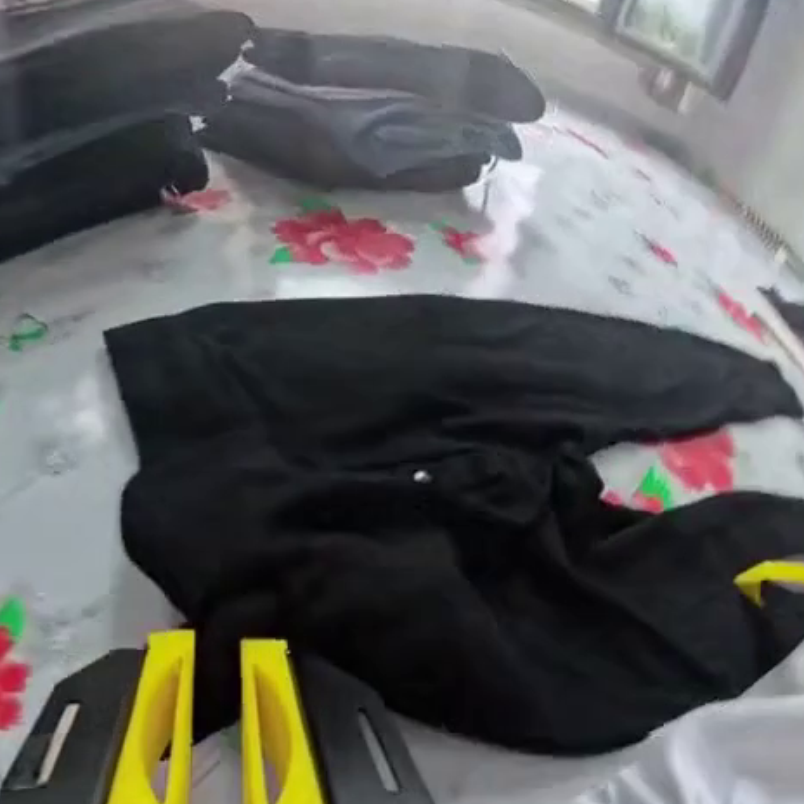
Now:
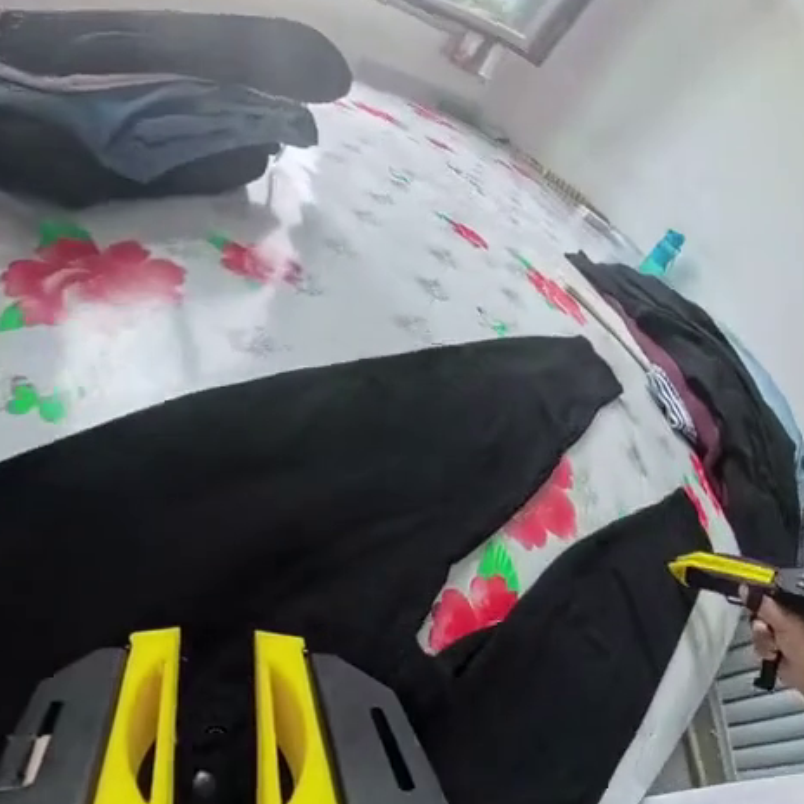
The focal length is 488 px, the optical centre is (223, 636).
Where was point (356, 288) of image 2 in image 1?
[552, 274]
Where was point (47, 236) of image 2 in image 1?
[306, 207]
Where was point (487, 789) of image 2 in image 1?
[631, 651]
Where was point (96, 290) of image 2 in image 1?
[347, 247]
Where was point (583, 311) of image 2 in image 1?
[767, 335]
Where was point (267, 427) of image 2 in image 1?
[473, 348]
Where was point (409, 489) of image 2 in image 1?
[584, 413]
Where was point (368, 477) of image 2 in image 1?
[550, 396]
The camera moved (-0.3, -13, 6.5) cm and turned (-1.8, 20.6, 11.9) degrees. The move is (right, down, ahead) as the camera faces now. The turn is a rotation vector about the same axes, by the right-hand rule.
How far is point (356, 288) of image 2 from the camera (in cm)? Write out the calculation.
In image 1: (552, 274)
Lens distortion: too large to triangulate
Estimated depth ≈ 37.0 cm
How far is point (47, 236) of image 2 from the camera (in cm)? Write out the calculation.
In image 1: (306, 207)
Lens distortion: too large to triangulate
Estimated depth ≈ 30.1 cm
